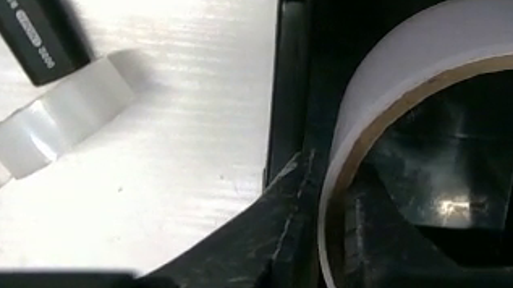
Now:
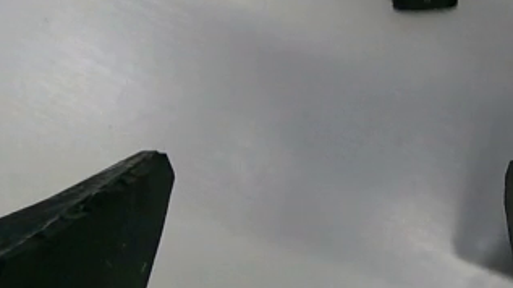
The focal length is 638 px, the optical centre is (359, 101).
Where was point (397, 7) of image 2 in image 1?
[36, 84]
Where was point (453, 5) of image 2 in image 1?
[85, 65]
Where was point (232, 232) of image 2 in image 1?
out of view
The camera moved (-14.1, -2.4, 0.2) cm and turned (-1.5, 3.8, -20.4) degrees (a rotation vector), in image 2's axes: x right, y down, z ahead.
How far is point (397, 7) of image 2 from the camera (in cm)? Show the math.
Same point in image 1: (36, 84)
Lens distortion: small
Without the rotation = (36, 84) rotated by (1.5, -3.8, 20.4) degrees = (11, -57)
Disparity in x = 11 − 397 = -386 px
Pixels from centre = 11 − 359 = -348 px
Depth = (focal length × move right − pixels from centre × move ahead) / disparity = (638 × (-14.1) − (-348) × 0.2) / (-386) = (-8995.8 − (-69.6)) / (-386) = -8926.2 / (-386) = 23.1 cm
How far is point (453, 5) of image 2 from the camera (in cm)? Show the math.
Same point in image 1: (85, 65)
Lens distortion: small
Without the rotation = (85, 65) rotated by (1.5, -3.8, 20.4) degrees = (67, -57)
Disparity in x = 67 − 453 = -386 px
Pixels from centre = 67 − 359 = -292 px
Depth = (focal length × move right − pixels from centre × move ahead) / disparity = (638 × (-14.1) − (-292) × 0.2) / (-386) = (-8995.8 − (-58.4)) / (-386) = -8937.4 / (-386) = 23.2 cm
